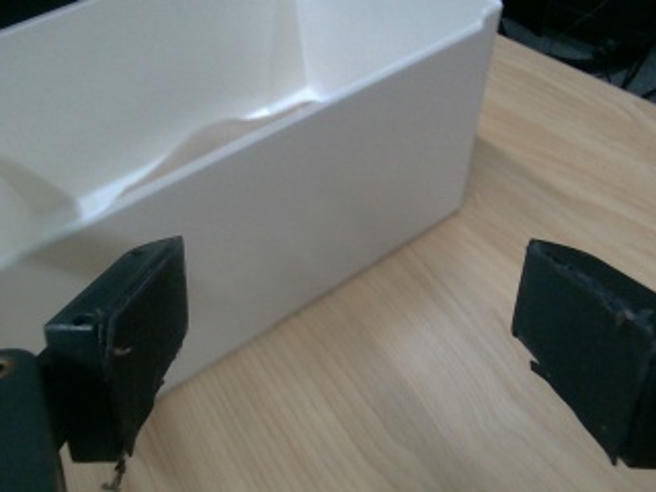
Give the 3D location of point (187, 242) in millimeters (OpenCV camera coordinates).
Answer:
(-63, -1, 196)

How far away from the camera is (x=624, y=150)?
13.98 inches

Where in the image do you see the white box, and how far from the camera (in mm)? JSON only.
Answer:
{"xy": [283, 206], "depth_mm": 218}

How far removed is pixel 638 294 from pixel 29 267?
0.596 ft

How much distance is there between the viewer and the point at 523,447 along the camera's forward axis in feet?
0.77

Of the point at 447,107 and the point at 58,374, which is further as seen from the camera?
the point at 447,107

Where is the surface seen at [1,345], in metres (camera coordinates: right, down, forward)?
(-0.133, 0.041, 0.174)

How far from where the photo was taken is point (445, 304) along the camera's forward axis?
287 millimetres

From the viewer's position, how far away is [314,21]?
1.206 ft

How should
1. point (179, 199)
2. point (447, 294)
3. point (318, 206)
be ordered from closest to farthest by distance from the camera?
1. point (179, 199)
2. point (318, 206)
3. point (447, 294)

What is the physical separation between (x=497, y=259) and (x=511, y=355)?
69 millimetres

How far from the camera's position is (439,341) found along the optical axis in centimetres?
27.2

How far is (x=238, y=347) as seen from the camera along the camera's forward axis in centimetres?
28.0

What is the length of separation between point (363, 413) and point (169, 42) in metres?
0.30

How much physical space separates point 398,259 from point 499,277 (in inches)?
2.58

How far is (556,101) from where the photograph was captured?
39.8 cm

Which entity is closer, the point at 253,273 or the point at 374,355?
the point at 253,273

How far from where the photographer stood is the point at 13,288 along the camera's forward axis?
0.16m
